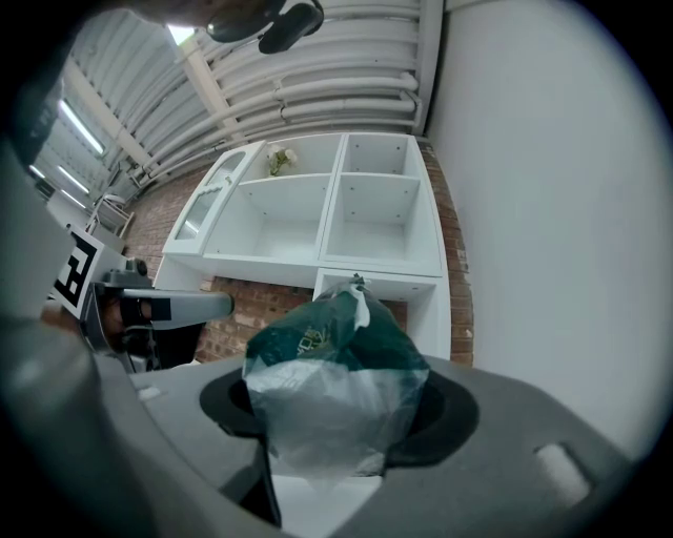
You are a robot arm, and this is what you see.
- distant one of the surface at (x=447, y=204), the white shelf @ (x=314, y=209): surface at (x=447, y=204)
- the surface at (x=353, y=125) distance from viewpoint (centimeters): 109.0
- the small plant @ (x=279, y=160) depth value (centimeters): 66.7
- range to the surface at (x=291, y=194) (centimeters): 60.7
- closer to camera (the surface at (x=431, y=132) vs the surface at (x=329, y=176)): surface at (x=329, y=176)
- camera proximity the surface at (x=296, y=122) vs the surface at (x=206, y=162): surface at (x=296, y=122)
- the white shelf @ (x=314, y=209) / the small plant @ (x=279, y=160) distance (centimeters): 32.6
